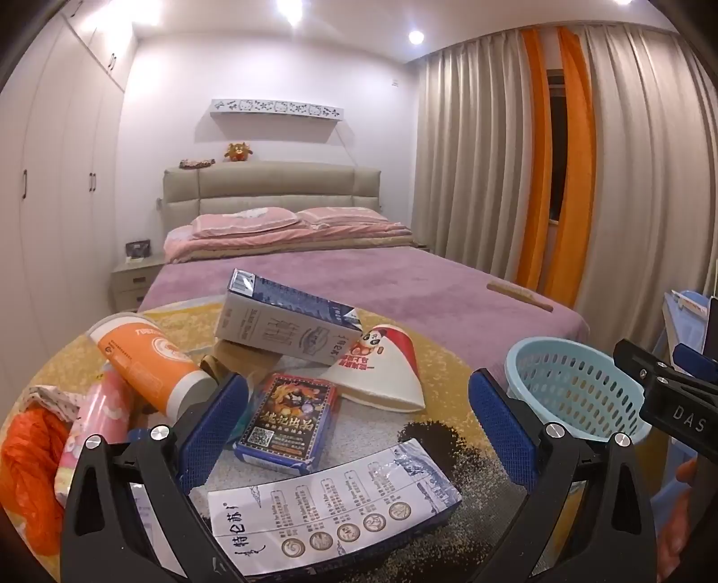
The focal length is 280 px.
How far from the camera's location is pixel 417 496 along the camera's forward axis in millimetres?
115

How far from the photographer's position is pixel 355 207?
2.07 m

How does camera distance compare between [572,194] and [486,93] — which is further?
[486,93]

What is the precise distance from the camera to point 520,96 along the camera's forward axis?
4.669 ft

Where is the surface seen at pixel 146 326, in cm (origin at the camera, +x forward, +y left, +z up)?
(20.1, 20.0, -2.7)

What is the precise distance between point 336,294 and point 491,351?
1.888ft

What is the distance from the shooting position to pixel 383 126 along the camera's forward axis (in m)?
2.44

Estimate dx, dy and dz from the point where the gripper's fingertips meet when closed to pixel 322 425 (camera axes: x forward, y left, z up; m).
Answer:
(0.060, 0.027, -0.062)

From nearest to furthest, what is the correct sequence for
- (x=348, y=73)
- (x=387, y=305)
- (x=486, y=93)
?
(x=387, y=305), (x=486, y=93), (x=348, y=73)

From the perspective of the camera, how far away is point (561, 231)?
1.46 m

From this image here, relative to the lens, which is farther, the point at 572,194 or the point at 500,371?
the point at 572,194

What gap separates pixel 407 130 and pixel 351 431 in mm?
3081

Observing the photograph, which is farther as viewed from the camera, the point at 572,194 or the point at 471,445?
the point at 572,194

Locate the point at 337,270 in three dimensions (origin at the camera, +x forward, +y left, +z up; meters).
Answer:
(1.305, 0.105, 0.127)

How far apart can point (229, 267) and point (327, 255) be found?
1.858 feet

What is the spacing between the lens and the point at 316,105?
2.00 meters

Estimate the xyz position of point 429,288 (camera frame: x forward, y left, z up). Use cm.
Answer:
(115.9, -29.7, 4.0)

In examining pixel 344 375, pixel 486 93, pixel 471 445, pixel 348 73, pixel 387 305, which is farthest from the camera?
pixel 348 73

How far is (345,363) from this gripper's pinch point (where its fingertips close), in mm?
121

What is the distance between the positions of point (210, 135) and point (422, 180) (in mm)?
2065

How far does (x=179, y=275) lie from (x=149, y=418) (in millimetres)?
1191

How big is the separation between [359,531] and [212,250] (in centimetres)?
159.2

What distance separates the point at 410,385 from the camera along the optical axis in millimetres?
228

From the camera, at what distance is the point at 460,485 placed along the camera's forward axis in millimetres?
157

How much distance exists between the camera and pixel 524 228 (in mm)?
1705

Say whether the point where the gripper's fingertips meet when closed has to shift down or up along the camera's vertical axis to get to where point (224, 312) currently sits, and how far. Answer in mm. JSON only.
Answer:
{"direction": "up", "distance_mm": 22}

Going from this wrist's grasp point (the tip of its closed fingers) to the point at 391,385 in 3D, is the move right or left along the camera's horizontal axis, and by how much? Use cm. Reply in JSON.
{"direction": "right", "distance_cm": 2.8}
